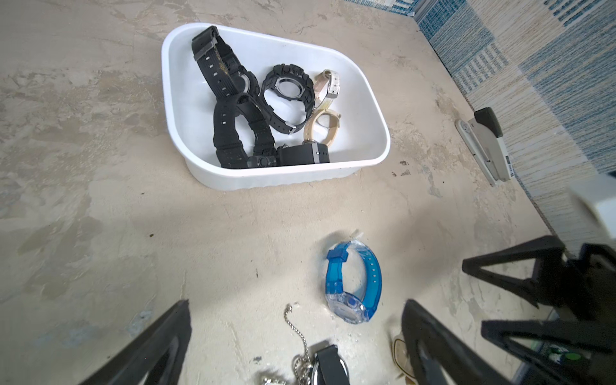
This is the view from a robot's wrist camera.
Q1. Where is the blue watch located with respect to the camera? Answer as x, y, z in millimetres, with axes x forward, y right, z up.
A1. (200, 55, -108)

